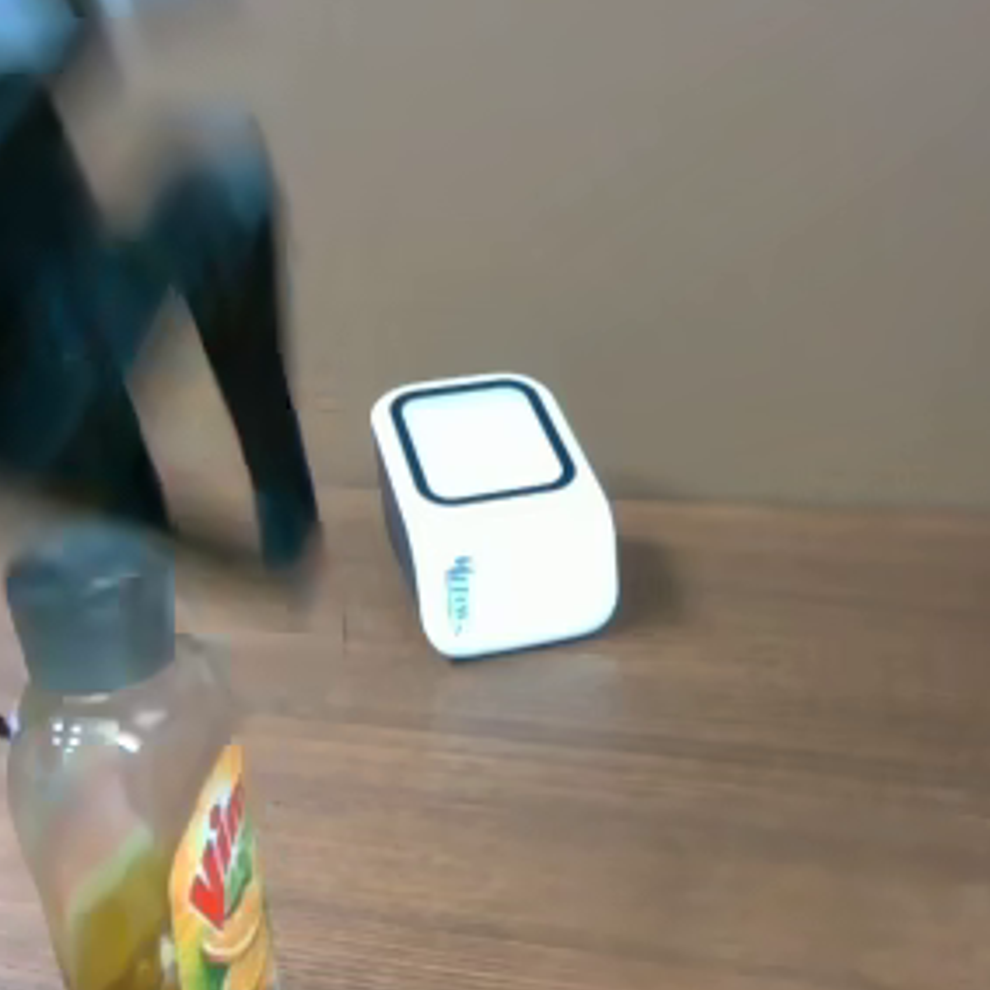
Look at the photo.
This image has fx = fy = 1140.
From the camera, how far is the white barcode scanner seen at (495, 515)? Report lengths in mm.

481 mm

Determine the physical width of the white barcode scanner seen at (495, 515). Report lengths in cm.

9.1 cm

